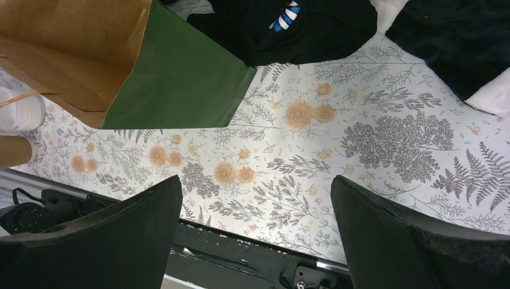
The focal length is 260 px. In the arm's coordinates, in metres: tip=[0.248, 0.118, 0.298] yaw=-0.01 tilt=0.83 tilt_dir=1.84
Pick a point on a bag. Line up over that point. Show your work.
Bag: at (137, 73)
Going straight down, the gripper lands at: (310, 142)
Error right in the image ≈ -0.110 m
Error up in the image ≈ 0.072 m
Image right, in the arm's axes = (cos(yaw), sin(yaw)) = (cos(-0.01), sin(-0.01)) = (1.000, -0.010)
Image up, in the arm's axes = (-sin(yaw), cos(yaw)) = (0.010, 1.000)
Move = error right × image right + error up × image up = -0.110 × (1.000, -0.010) + 0.072 × (0.010, 1.000) = (-0.109, 0.073) m
New position = tip + move = (0.248, 0.118) + (-0.109, 0.073) = (0.139, 0.191) m
Length of the move = √((-0.109)² + 0.073²) = 0.131 m
Lined up already (within 0.02 m)? 0.131 ≥ 0.02, so no
